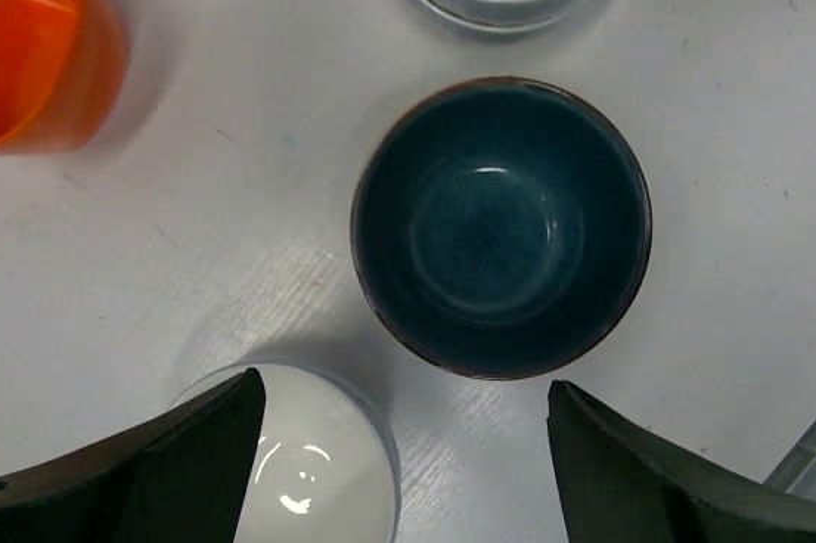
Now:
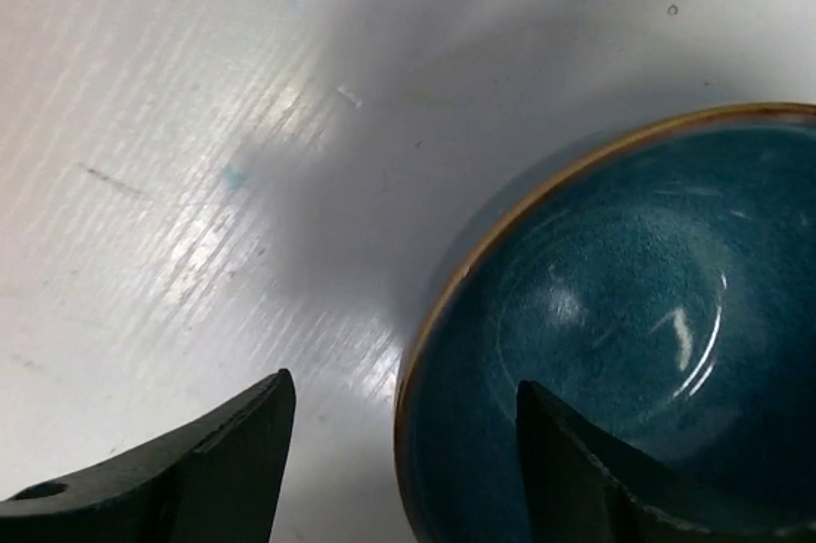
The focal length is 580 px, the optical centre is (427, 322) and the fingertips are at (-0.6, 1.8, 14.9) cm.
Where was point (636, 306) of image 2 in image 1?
[500, 222]
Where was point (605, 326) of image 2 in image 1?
[482, 234]
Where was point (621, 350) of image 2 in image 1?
[493, 250]
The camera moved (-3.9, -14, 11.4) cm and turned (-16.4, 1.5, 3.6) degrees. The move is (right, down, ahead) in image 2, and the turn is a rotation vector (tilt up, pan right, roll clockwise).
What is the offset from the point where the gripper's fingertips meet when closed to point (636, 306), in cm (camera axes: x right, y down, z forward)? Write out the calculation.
In image 1: (500, 222)
Lens distortion: small
Corrected for the turn = (500, 222) rotated by (16.4, -1.5, -3.6) degrees = (478, 33)
Parallax in y = 33 - 306 = -273 px
Pixels from centre = 33 - 322 = -289 px
Depth = (focal length * move down - pixels from centre * move ahead) / parallax = (580 * (-14) - (-289) * 11.4) / (-273) = (-8120 - (-3294.6)) / (-273) = -4825.4 / (-273) = 17.7 cm
Right of the camera = (x - centre x) * depth / focal length = (636 - 427) * 17.7 / 580 = 6.4 cm
Down from the camera = (y - centre y) * depth / focal length = (306 - 322) * 17.7 / 580 = -0.5 cm
From the fingertips = (right, down, depth) - fingertips = (6.4, -0.5, 17.7) - (-0.6, 1.8, 14.9) = (7.0, -2.3, 2.8) cm
Would the fingertips close on that exact spot? no
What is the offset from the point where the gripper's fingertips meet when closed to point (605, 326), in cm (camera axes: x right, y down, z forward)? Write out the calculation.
In image 1: (482, 234)
Lens distortion: small
Corrected for the turn = (482, 234) rotated by (16.4, -1.5, -3.6) degrees = (459, 48)
Parallax in y = 48 - 326 = -278 px
Pixels from centre = 48 - 322 = -274 px
Depth = (focal length * move down - pixels from centre * move ahead) / parallax = (580 * (-14) - (-274) * 11.4) / (-278) = (-8120 - (-3123.6)) / (-278) = -4996.4 / (-278) = 18.0 cm
Right of the camera = (x - centre x) * depth / focal length = (605 - 427) * 18.0 / 580 = 5.5 cm
Down from the camera = (y - centre y) * depth / focal length = (326 - 322) * 18.0 / 580 = 0.1 cm
From the fingertips = (right, down, depth) - fingertips = (5.5, 0.1, 18.0) - (-0.6, 1.8, 14.9) = (6.1, -1.7, 3.1) cm
Would the fingertips close on that exact spot? no
